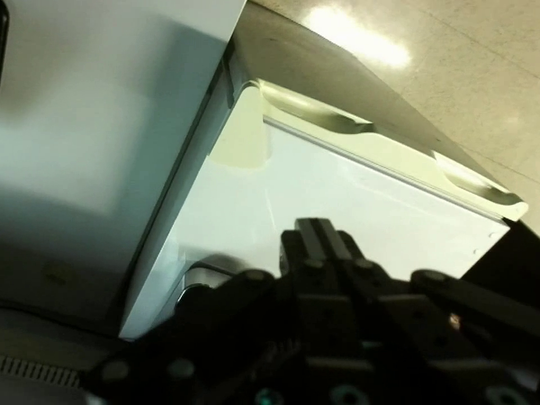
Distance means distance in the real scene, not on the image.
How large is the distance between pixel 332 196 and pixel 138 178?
357 millimetres

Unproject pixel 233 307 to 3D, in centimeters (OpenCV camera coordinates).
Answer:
(-1.0, 2.7, 10.7)

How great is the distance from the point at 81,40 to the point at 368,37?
3.346 feet

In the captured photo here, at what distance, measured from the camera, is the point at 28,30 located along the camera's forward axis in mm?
584

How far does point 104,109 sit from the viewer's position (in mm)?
663

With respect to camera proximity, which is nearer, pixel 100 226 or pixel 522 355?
pixel 522 355

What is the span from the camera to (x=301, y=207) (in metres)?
0.63

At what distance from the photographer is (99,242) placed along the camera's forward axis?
81.4 centimetres

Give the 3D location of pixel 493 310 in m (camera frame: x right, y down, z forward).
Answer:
(0.058, 0.028, 0.112)

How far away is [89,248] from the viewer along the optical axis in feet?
2.69

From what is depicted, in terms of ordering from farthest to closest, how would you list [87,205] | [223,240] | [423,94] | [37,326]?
1. [423,94]
2. [37,326]
3. [87,205]
4. [223,240]

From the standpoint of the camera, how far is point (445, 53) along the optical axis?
4.686ft

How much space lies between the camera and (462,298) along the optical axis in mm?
117

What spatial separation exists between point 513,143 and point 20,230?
168.5 cm

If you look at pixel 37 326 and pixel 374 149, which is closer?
pixel 374 149

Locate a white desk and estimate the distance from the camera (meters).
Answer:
(64, 129), 0.675 meters

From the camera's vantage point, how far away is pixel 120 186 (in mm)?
748

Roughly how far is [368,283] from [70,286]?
35.08 inches
